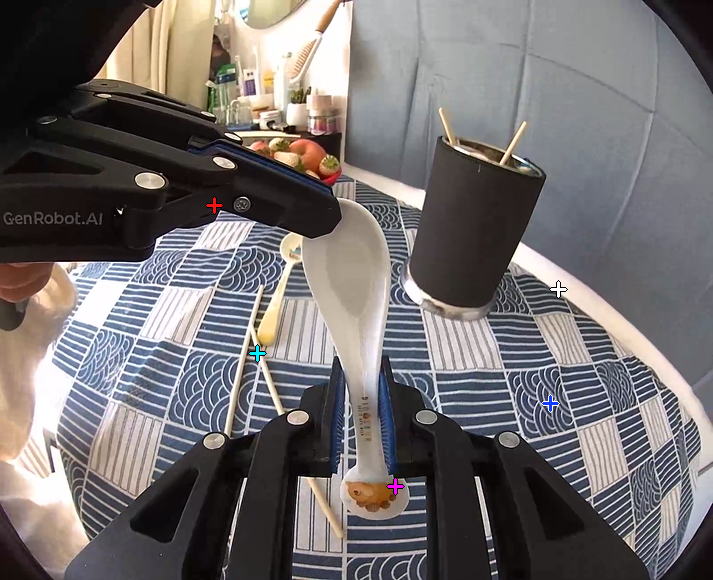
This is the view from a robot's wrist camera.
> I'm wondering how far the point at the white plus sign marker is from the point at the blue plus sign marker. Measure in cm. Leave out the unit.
21.9
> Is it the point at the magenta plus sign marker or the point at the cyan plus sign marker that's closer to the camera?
point at the magenta plus sign marker
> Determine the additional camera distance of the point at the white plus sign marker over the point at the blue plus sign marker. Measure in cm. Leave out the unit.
13.9
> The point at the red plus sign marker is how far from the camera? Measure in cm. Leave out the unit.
6.6
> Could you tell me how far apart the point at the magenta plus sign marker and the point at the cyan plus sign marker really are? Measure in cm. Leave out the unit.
16.3
